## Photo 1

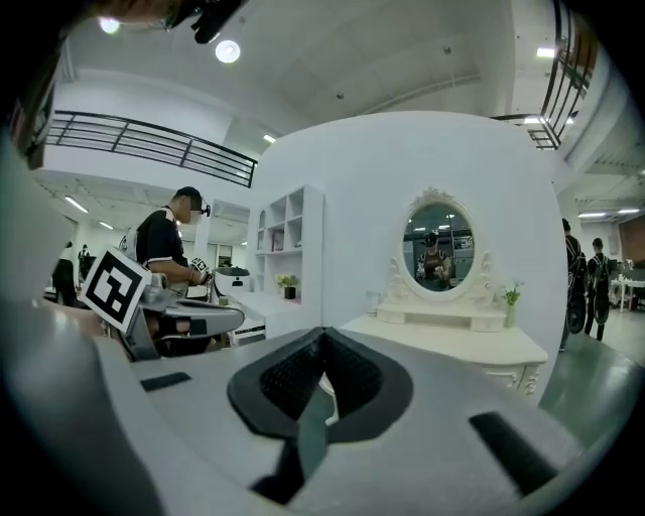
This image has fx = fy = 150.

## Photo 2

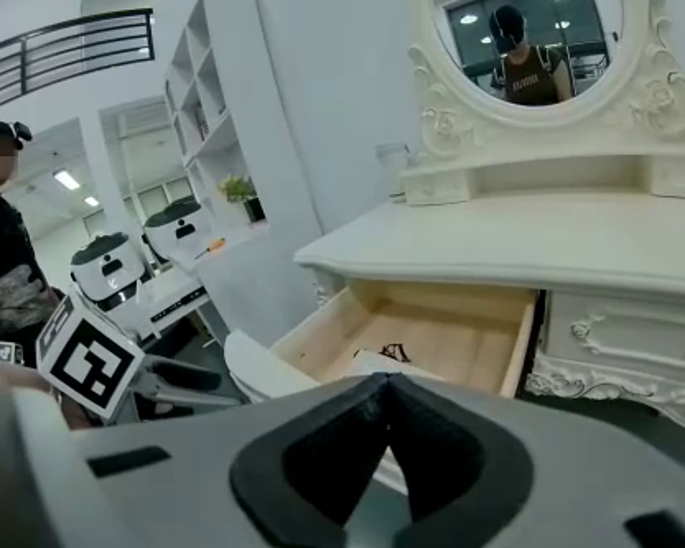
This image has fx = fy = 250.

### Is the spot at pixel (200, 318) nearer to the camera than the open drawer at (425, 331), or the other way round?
open drawer at (425, 331)

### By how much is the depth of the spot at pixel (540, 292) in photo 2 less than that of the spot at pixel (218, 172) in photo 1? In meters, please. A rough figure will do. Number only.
2.5

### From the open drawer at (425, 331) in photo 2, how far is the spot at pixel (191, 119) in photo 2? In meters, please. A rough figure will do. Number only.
1.7

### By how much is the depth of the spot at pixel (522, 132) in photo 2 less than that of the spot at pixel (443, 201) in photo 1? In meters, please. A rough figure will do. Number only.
0.4

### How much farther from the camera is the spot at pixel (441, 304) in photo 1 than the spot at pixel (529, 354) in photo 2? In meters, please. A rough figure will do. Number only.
0.5

